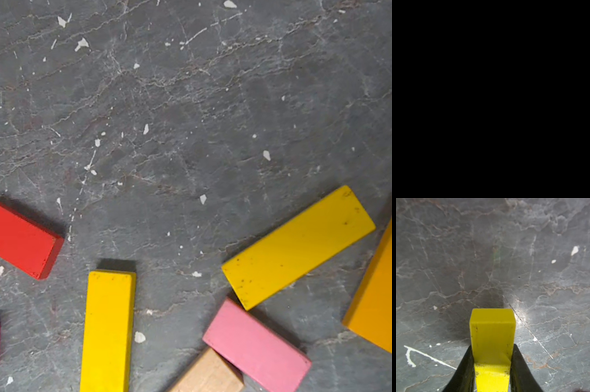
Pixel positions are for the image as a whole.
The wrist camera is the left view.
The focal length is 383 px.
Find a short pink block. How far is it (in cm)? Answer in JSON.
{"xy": [256, 350], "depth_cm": 23.5}
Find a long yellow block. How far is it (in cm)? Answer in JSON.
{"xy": [106, 347], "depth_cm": 25.0}
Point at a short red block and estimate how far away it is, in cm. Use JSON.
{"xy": [16, 239], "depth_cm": 26.4}
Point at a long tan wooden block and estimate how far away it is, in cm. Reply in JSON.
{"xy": [202, 377], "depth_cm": 23.8}
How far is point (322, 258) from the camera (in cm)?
23.4
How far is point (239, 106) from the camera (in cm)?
26.6
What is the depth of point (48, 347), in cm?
27.0
